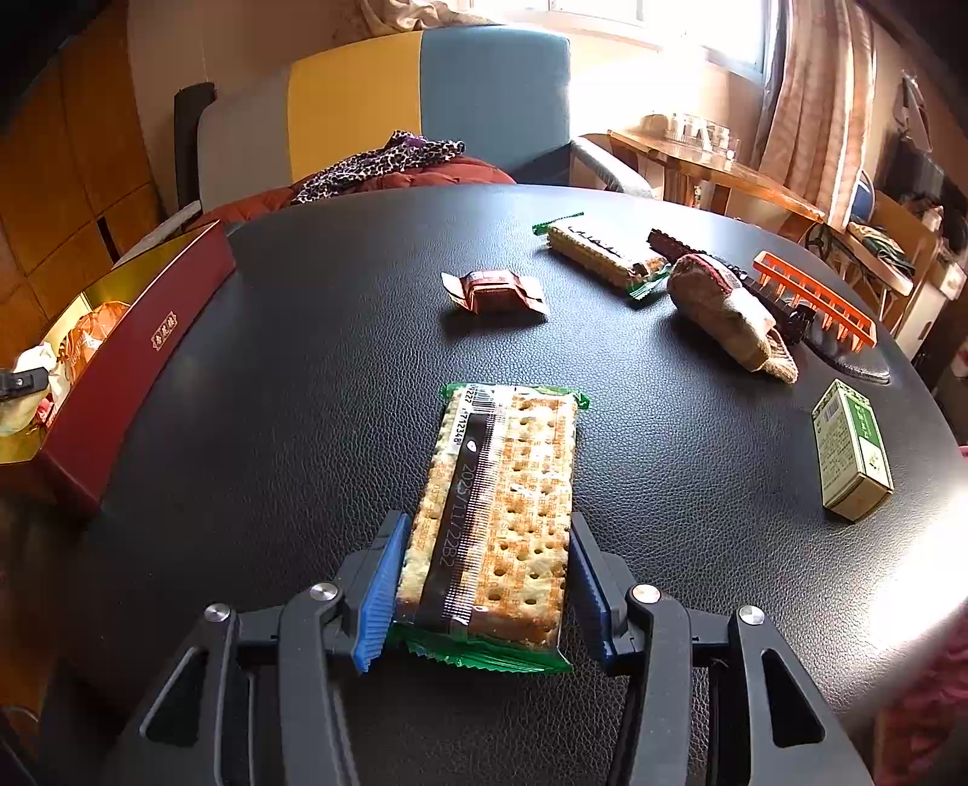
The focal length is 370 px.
If a second camera were placed far out along the first camera's view direction, facing back at it, which object would it see as more distant, the brown candy near (493,292) or the cracker pack?
Answer: the cracker pack
A curtain is raised over the photo from its bottom edge. Which of the cracker pack or the brown candy near (493,292) gets covered first?
Answer: the cracker pack
